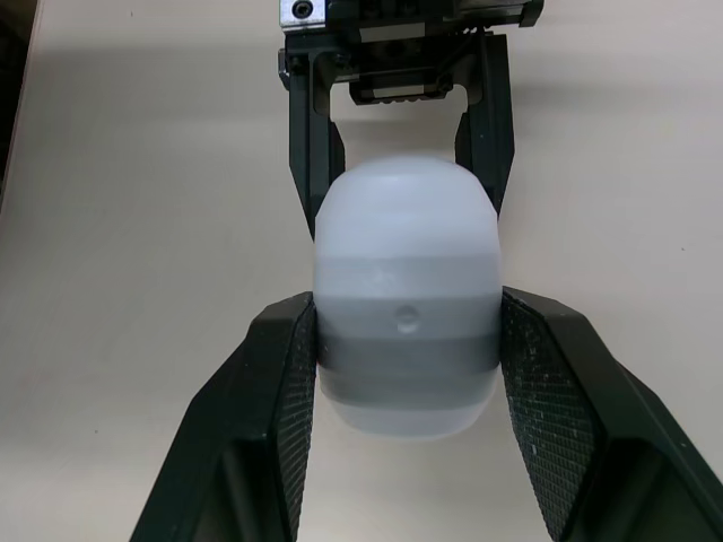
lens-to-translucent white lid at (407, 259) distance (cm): 8.6
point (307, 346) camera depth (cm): 8.5
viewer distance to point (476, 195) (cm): 9.8
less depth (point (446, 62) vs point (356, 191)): point (356, 191)
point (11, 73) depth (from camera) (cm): 23.0
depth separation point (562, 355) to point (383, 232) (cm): 2.2
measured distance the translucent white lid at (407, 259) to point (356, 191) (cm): 2.0
